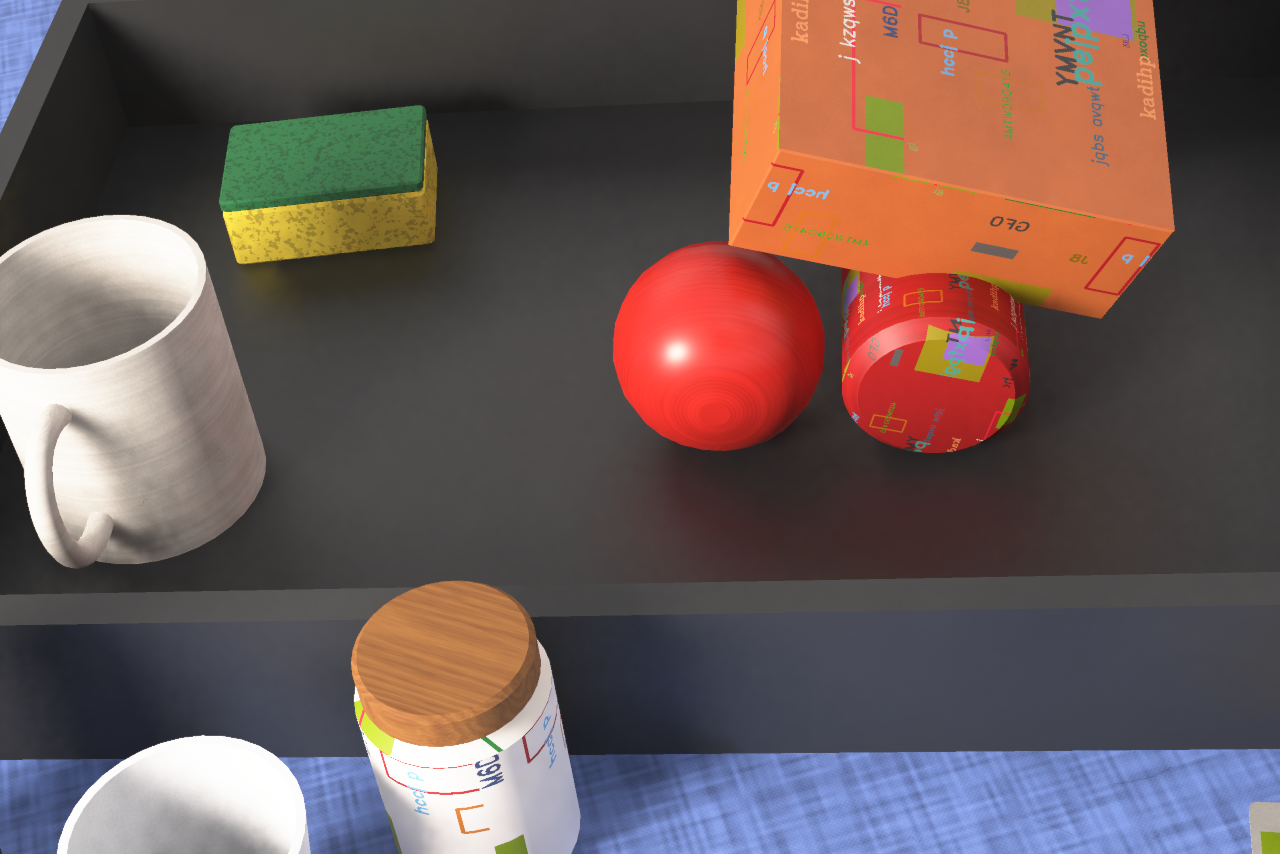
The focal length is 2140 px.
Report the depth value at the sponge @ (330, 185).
94.9 cm.
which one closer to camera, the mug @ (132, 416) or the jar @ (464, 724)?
The jar.
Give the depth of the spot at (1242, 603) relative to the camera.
68.2 cm.
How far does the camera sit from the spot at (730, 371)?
80.2 cm.
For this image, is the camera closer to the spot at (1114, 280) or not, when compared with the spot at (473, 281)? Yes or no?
Yes.
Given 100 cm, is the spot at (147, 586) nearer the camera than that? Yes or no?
Yes.
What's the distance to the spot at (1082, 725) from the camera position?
72.9 cm.
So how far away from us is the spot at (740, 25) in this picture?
85.3 cm.
